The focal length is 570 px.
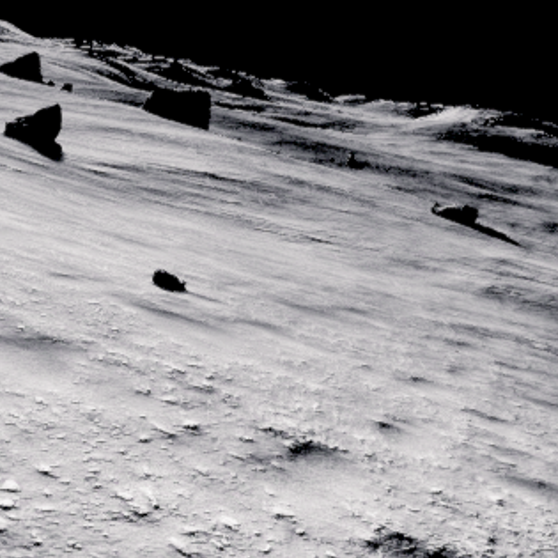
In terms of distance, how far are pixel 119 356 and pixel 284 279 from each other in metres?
8.90

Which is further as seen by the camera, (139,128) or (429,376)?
(139,128)

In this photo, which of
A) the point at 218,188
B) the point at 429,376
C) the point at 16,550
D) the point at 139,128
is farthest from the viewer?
the point at 139,128

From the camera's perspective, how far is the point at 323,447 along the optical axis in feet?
13.2

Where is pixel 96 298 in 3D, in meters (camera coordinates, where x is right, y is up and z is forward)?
(-2.02, -0.22, 6.04)

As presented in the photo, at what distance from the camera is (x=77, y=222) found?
12.2 m

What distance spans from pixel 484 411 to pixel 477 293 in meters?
12.9

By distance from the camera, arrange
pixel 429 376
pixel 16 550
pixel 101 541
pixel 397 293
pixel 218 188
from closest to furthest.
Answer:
pixel 16 550
pixel 101 541
pixel 429 376
pixel 397 293
pixel 218 188

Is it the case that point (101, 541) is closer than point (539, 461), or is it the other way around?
point (101, 541)

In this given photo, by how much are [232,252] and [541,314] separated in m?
10.1

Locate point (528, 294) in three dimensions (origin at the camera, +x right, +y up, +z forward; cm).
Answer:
(885, -67, 2159)

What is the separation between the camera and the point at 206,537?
2.43m

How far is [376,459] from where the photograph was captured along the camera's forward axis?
13.7ft

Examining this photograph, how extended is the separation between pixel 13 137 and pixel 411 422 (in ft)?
92.8

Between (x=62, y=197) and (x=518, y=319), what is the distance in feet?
43.4

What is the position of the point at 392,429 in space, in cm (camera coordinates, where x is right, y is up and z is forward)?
(98, -134, 505)

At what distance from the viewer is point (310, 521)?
9.57ft

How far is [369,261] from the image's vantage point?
796 inches

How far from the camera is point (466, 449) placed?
5265mm

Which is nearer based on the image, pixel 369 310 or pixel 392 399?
pixel 392 399

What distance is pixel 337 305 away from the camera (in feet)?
38.4

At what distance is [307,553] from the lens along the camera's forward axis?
2608 mm

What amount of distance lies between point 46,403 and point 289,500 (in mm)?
1505
